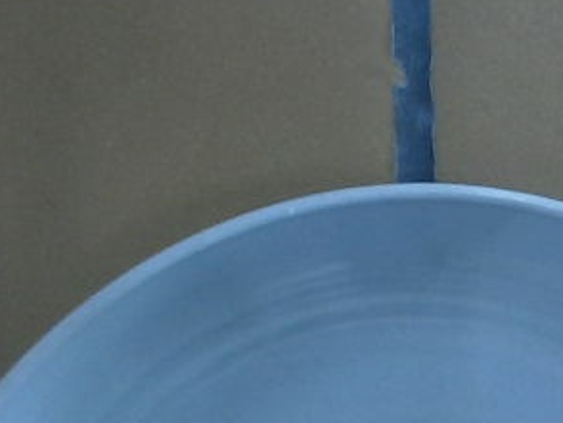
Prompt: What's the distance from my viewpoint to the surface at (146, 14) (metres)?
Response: 0.212 meters

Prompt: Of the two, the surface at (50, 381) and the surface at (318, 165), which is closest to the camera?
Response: The surface at (50, 381)

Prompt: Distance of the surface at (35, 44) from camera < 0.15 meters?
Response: No

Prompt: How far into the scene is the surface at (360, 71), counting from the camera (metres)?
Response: 0.207 meters

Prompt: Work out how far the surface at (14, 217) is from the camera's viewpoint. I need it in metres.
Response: 0.201 meters

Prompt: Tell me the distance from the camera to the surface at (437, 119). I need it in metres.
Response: 0.203 meters

